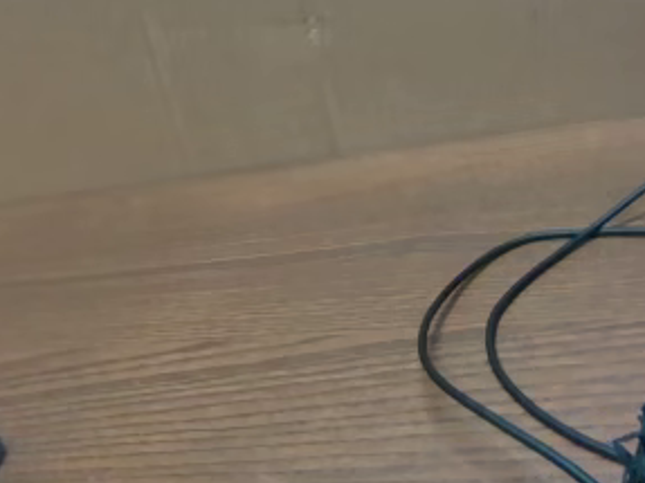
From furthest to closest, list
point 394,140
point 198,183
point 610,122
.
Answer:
point 198,183
point 394,140
point 610,122

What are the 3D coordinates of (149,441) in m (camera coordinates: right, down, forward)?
(-0.091, 0.105, 0.385)

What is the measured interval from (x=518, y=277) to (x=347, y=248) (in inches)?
4.91

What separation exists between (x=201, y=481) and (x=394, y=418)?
0.320 feet

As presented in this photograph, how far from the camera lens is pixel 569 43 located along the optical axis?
56.8cm

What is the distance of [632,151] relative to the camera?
0.537 meters

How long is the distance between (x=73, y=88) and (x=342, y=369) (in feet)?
1.405

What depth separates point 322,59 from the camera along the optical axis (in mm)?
614

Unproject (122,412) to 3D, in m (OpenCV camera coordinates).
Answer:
(-0.114, 0.096, 0.413)

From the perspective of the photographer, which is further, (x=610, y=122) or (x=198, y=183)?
(x=198, y=183)

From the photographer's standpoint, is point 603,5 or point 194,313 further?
point 603,5

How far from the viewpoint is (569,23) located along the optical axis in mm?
561

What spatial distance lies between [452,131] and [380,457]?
35.1 cm

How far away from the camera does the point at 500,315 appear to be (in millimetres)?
409

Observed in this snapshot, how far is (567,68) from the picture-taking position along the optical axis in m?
0.578

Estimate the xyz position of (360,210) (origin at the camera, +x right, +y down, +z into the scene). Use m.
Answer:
(0.028, -0.024, 0.554)

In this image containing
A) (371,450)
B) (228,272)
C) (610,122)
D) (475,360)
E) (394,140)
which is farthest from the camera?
(394,140)

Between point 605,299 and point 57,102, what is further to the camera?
point 57,102

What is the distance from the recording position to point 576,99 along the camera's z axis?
58.9 cm

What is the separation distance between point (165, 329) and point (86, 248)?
0.176m

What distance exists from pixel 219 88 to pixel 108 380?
0.304 m

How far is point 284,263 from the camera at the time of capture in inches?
20.24

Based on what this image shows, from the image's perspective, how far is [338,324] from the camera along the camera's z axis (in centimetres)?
43.6
